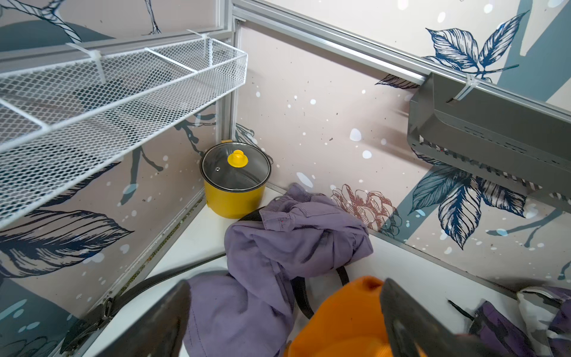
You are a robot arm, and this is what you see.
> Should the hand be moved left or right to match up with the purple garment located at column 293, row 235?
right
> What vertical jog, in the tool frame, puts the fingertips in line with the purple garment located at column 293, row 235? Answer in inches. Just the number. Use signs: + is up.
-8.4
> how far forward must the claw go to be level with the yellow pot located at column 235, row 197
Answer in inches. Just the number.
12.9
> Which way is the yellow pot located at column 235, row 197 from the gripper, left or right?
left
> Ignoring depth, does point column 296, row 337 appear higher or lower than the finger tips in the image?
lower
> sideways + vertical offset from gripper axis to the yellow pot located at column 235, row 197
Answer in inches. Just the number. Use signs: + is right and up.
[-4.4, -6.5]
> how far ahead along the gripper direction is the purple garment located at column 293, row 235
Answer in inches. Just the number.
10.5
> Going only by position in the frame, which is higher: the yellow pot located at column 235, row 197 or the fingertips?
the yellow pot located at column 235, row 197
